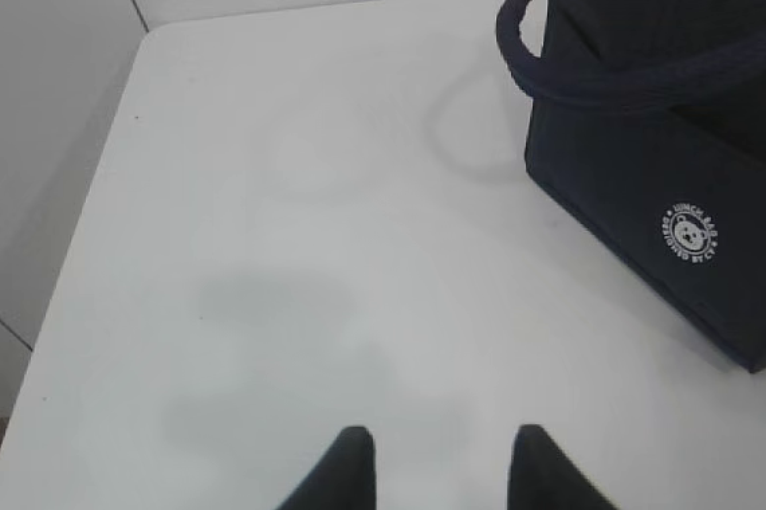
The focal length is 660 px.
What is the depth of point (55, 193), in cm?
75.3
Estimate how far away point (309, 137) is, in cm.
52.3
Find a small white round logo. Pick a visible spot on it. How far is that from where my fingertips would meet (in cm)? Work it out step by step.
Where the fingertips would meet: at (444, 494), depth ≈ 12.0 cm
Small white round logo: at (688, 230), depth ≈ 35.3 cm
Ahead = object depth - fingertip depth = 35.3 - 12.0 = 23.3 cm
Right of the fingertips ≈ 13.6 cm
Down from the fingertips ≈ -7.2 cm
Total distance = sqrt(ahead^2 + right^2 + down^2) = sqrt(23.3^2 + 13.6^2 + (-7.2)^2) = 27.9 cm
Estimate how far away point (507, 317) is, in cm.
41.2
